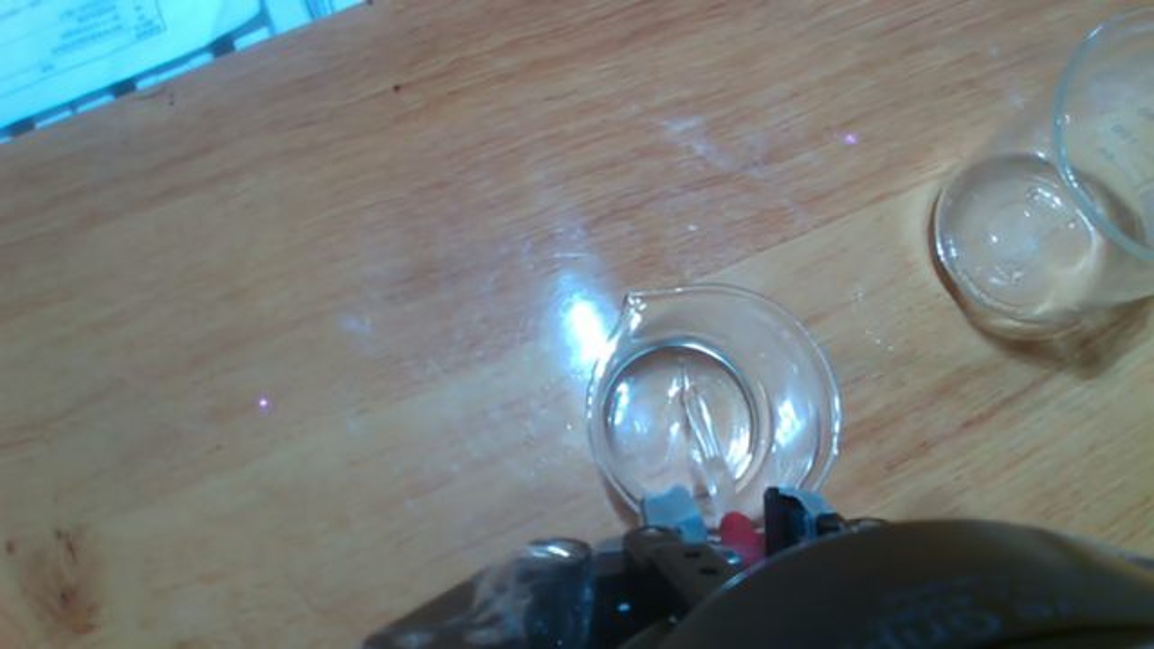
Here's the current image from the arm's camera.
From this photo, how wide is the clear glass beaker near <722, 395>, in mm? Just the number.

96

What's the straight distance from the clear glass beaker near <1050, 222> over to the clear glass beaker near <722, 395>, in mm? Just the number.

149

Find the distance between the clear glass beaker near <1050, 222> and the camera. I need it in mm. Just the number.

325

